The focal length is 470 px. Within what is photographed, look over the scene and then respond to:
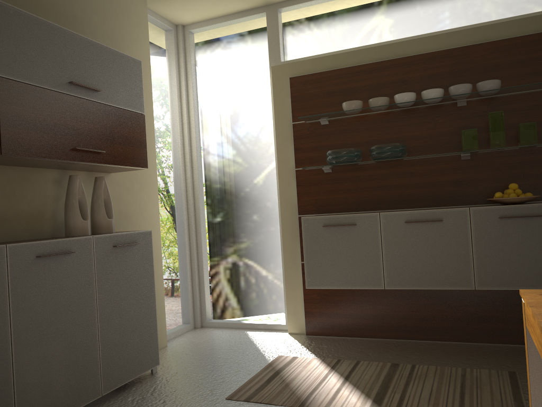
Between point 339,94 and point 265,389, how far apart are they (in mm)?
2389

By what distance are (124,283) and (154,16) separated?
2.57 metres

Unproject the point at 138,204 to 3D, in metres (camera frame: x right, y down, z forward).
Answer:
(-1.07, 0.01, 3.79)

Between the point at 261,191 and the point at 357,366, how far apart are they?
1.85 metres

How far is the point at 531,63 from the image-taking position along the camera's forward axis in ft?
11.1

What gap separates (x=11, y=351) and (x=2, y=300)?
0.85 feet

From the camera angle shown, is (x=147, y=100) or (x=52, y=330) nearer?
(x=52, y=330)

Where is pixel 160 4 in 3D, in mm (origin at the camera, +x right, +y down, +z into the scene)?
(-983, -1770, 4180)

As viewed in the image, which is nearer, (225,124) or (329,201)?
(329,201)

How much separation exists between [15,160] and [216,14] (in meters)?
2.63

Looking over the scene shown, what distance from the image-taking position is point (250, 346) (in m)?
3.86

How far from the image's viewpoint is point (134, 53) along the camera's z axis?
3.86 m

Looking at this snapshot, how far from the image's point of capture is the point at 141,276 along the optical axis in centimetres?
324

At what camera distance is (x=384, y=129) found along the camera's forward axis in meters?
3.80

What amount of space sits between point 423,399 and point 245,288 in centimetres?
218

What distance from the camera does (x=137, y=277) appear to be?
126 inches

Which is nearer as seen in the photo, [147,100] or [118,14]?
[118,14]

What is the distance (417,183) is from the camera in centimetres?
370

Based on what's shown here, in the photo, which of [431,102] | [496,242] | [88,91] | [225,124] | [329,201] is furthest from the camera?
[225,124]

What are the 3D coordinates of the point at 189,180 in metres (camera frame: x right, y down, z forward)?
(-0.80, -0.22, 4.62)

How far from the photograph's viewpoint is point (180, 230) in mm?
4514

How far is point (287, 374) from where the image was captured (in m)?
3.14

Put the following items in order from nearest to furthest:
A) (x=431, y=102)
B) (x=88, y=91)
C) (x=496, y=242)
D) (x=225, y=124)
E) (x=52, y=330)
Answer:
(x=52, y=330)
(x=88, y=91)
(x=496, y=242)
(x=431, y=102)
(x=225, y=124)
